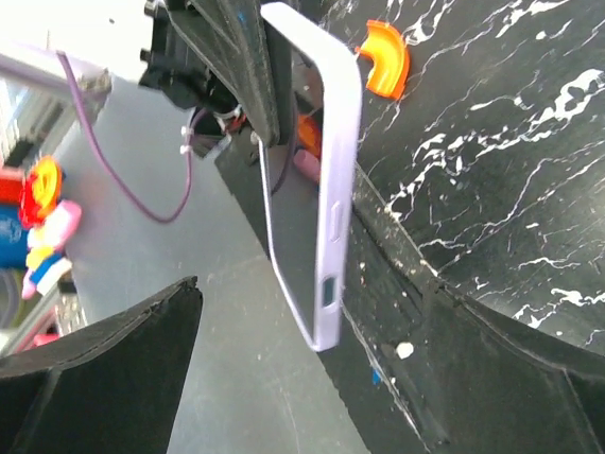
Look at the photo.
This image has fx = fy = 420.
**Question:** Which of pixel (291, 150) or pixel (251, 32) is the shorter distance from the camera?
[1] pixel (251, 32) [2] pixel (291, 150)
**Answer:** [1] pixel (251, 32)

**Question:** How far does pixel (159, 251) lie from the point of view of this shot?
[1] 60.9 cm [2] 116.7 cm
**Answer:** [1] 60.9 cm

**Question:** Which sits further from the lens, pixel (34, 139) or pixel (299, 190)?
[1] pixel (299, 190) [2] pixel (34, 139)
**Answer:** [2] pixel (34, 139)

